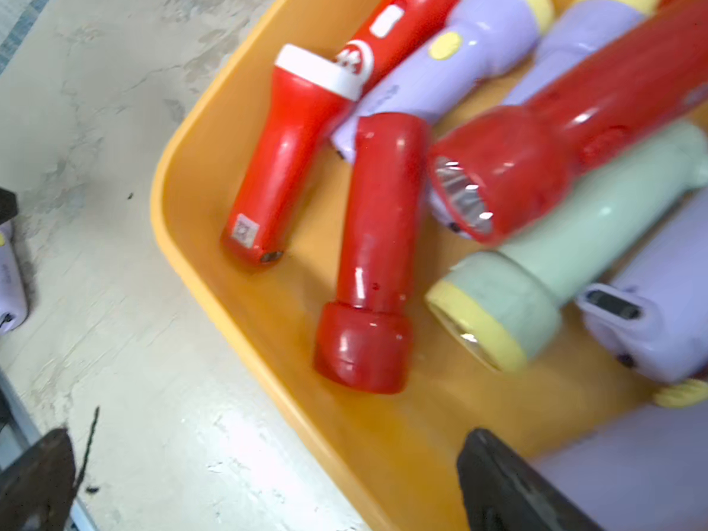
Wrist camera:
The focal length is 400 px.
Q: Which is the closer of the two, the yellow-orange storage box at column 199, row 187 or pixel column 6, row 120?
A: The yellow-orange storage box at column 199, row 187
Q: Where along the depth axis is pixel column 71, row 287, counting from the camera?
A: About 29.8 cm
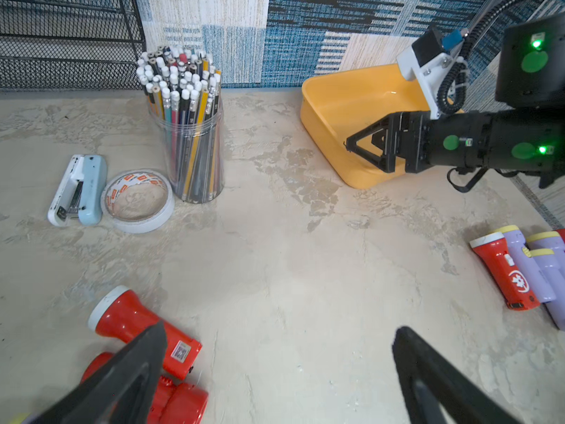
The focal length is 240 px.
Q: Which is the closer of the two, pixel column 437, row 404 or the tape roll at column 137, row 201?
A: Pixel column 437, row 404
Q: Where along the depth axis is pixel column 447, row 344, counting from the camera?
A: About 34.2 cm
